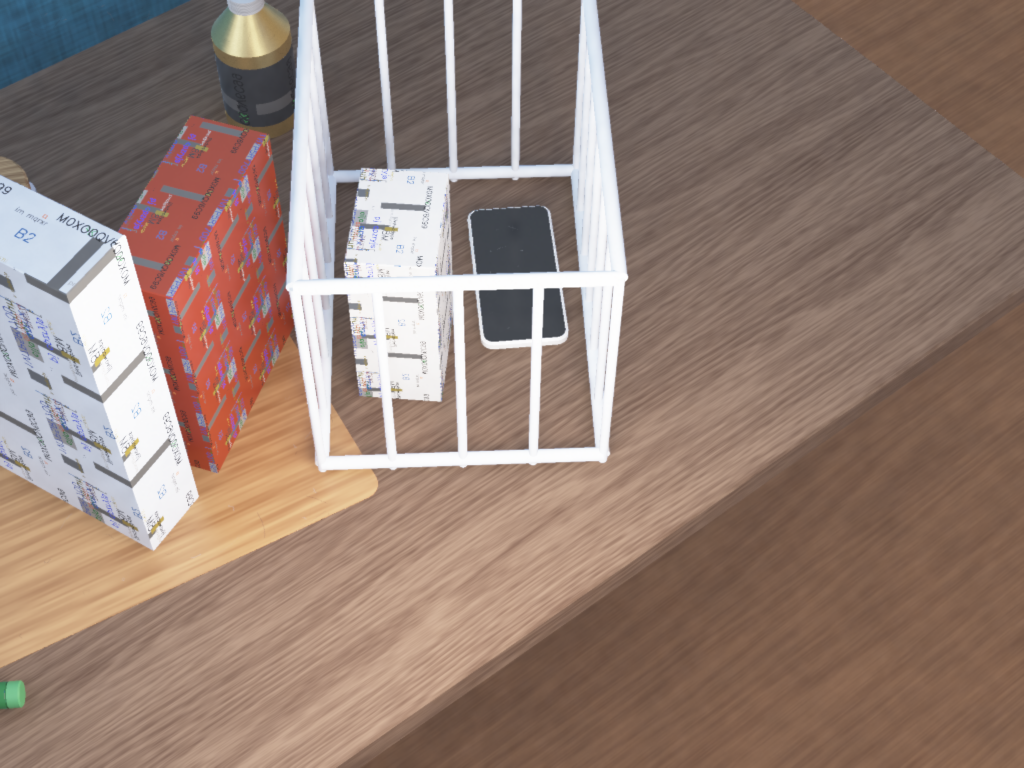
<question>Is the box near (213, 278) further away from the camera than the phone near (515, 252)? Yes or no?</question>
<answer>No</answer>
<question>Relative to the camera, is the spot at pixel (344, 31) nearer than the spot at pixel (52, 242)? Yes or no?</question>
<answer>No</answer>
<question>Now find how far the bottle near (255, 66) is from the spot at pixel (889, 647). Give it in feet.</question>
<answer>3.3 feet</answer>
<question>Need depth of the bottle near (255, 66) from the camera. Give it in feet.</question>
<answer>4.4 feet</answer>
